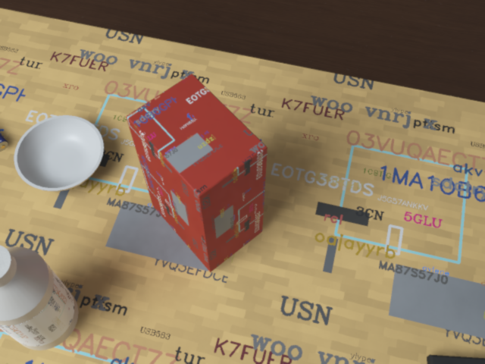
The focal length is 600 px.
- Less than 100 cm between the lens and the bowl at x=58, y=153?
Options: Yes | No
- Yes
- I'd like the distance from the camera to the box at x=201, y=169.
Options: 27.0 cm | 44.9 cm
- 44.9 cm
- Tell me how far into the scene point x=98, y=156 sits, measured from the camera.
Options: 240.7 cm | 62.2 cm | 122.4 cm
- 62.2 cm
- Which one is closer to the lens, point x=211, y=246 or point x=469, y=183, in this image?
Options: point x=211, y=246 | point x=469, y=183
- point x=211, y=246
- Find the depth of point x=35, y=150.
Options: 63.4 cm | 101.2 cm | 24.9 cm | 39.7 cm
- 63.4 cm
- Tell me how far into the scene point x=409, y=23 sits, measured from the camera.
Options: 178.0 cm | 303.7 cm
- 178.0 cm
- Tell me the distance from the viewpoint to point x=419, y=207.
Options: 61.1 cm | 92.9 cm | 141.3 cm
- 61.1 cm
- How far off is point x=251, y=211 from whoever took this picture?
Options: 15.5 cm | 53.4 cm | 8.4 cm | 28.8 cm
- 53.4 cm
